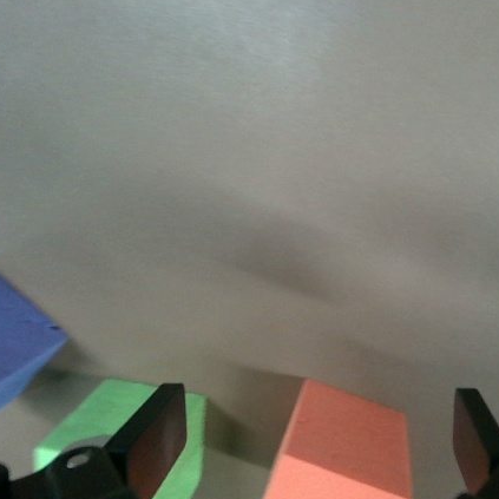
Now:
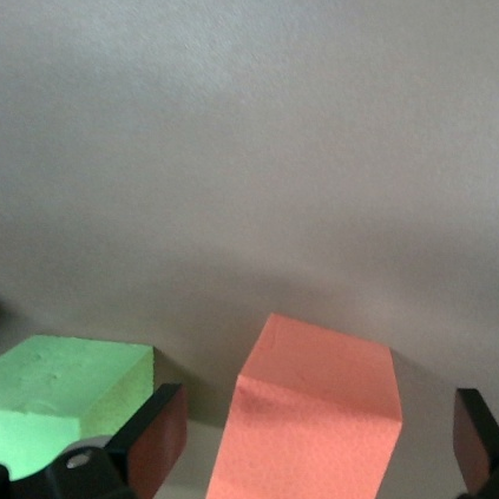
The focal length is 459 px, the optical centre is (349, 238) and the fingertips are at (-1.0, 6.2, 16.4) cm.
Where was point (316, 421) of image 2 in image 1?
[342, 494]
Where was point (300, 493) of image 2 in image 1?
out of view
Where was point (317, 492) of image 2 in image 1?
out of view
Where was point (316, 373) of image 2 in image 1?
[343, 448]
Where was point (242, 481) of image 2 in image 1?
out of view
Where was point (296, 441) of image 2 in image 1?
out of view
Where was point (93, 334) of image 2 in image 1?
[157, 382]
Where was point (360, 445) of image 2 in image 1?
out of view
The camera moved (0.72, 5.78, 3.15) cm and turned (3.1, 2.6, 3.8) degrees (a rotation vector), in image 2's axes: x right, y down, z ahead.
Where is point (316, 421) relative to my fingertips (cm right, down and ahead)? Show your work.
Match in image 1: (342, 494)
Lens distortion: small
Without the rotation = (342, 494) rotated by (-3.1, -2.6, -3.8) degrees = (339, 528)
Disparity in y = 528 - 421 = 107 px
Pixels from centre = 528 - 238 = 290 px
Depth = (focal length * move down - pixels from centre * move ahead) / disparity = (459 * 5.78 - 290 * 3.15) / 107 = (2653.02 - 913.5) / 107 = 1739.52 / 107 = 16.3 cm
Right of the camera = (x - centre x) * depth / focal length = (316 - 349) * 16.3 / 459 = -1.2 cm
Down from the camera = (y - centre y) * depth / focal length = (421 - 238) * 16.3 / 459 = 6.5 cm
Offset = (right, down, depth) - fingertips = (-1.2, 6.5, 16.3) - (-1.0, 6.2, 16.4) = (-0.2, 0.3, -0.1) cm
Would closing now pinch that exact spot? yes
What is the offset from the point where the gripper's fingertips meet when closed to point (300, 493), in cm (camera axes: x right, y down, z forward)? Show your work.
Match in image 1: out of view, so can't triangulate
Estimated depth: about 16.6 cm
Right of the camera = (x - centre x) * depth / focal length = (300 - 349) * 16.6 / 459 = -1.8 cm
Down from the camera = (y - centre y) * depth / focal length = (493 - 238) * 16.6 / 459 = 9.2 cm
Offset = (right, down, depth) - fingertips = (-1.8, 9.2, 16.6) - (-1.0, 6.2, 16.4) = (-0.8, 3.0, 0.2) cm
Would closing now pinch that exact spot? no
